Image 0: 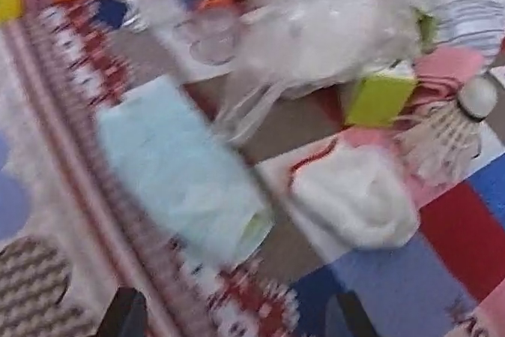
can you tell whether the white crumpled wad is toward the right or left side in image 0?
Right.

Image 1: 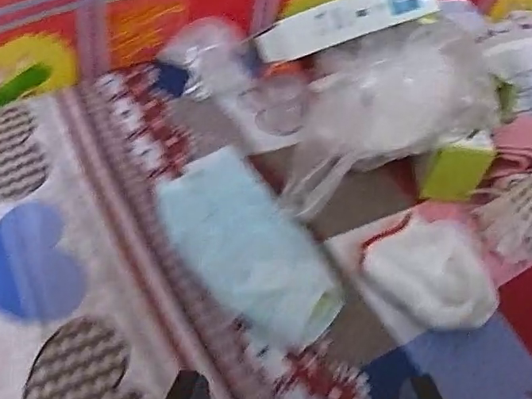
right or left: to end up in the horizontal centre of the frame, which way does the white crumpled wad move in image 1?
Left.

